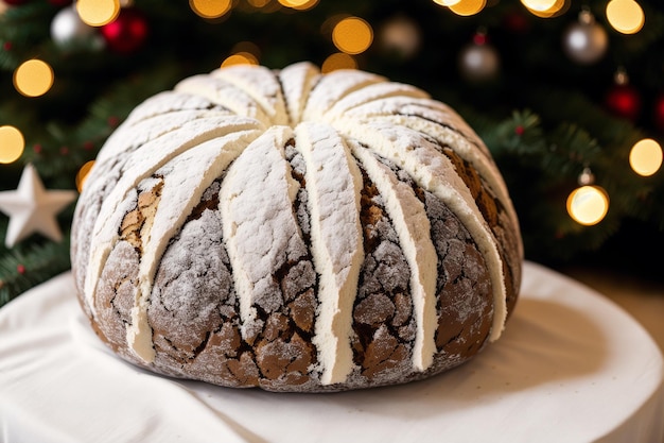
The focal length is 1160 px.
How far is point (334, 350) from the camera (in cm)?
103.0
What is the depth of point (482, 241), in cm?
109.1
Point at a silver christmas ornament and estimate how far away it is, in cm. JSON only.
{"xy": [586, 39], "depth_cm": 150.5}
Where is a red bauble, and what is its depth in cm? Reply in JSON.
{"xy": [125, 32], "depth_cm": 147.3}
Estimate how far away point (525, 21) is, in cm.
159.7
